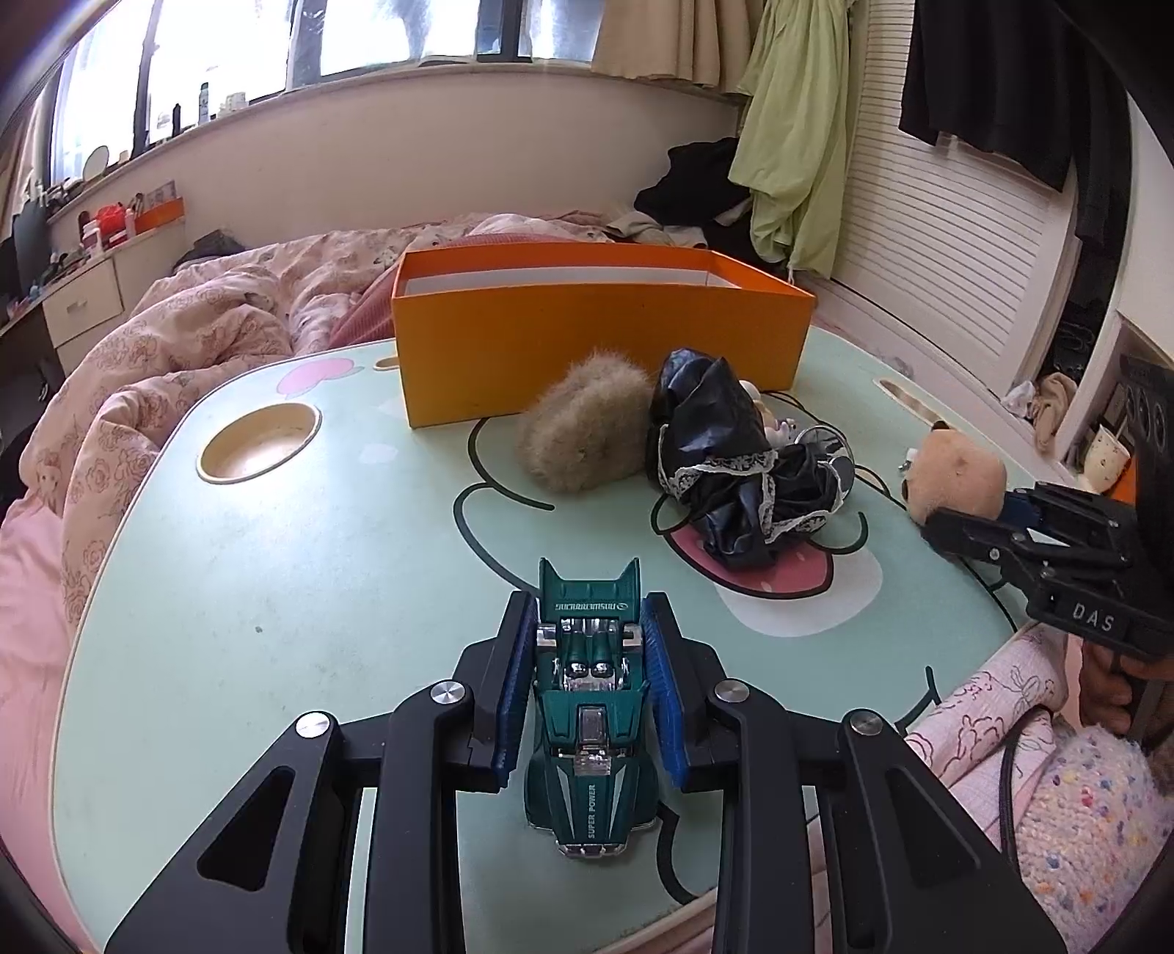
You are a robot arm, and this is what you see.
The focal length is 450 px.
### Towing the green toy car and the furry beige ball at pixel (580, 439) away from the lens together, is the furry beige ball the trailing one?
no

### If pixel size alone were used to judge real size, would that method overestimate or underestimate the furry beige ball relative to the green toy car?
underestimate

